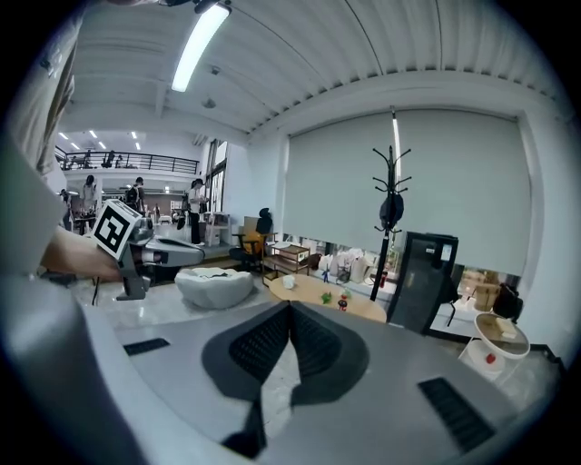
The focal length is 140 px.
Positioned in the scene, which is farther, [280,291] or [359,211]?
[359,211]

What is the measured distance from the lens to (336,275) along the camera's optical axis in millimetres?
1625

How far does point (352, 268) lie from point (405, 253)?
2.417 ft

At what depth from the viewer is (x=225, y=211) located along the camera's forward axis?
379.4 centimetres

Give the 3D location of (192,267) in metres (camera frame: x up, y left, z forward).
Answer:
(-0.637, 1.847, 2.163)

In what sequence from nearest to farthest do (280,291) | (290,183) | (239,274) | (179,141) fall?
(280,291) < (239,274) < (290,183) < (179,141)

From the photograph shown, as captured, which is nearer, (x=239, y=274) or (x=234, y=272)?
(x=239, y=274)

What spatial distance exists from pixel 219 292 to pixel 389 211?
5.804 feet

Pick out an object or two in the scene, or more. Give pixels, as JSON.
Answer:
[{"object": "table", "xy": [331, 304]}]

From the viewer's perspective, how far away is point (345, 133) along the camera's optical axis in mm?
1649

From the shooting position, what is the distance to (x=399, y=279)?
2.819 ft

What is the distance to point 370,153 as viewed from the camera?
4.802 feet

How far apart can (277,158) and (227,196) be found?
7.149ft

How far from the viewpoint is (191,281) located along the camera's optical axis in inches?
45.68

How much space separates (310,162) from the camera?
2077mm

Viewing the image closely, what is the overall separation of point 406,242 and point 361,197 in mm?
928

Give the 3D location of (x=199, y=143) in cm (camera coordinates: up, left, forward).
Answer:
(502.1, 522.3, 594.4)

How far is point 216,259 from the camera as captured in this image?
2694 millimetres
